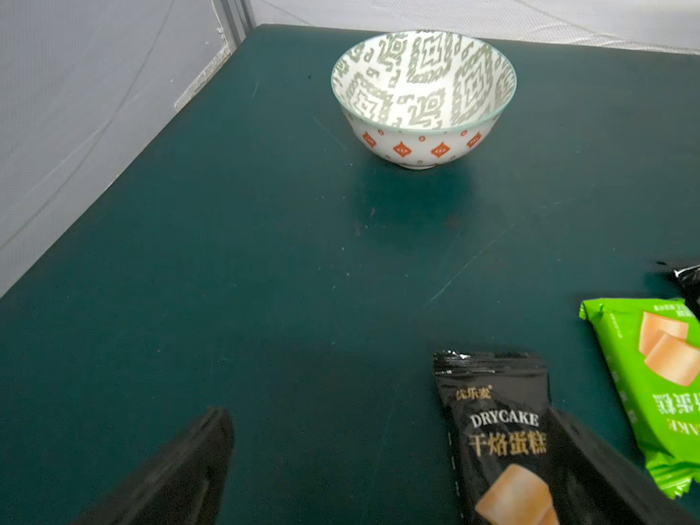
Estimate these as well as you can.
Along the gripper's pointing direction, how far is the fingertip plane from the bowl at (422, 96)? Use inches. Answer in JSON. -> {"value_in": 9.4}
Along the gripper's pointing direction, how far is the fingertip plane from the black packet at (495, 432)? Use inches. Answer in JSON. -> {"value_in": 0.8}
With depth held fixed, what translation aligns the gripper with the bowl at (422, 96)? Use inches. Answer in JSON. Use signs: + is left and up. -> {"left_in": -1.1, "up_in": 2.8}
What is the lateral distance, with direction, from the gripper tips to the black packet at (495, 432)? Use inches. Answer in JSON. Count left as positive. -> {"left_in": -1.6}
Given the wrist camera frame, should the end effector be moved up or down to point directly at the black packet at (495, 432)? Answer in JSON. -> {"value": "down"}
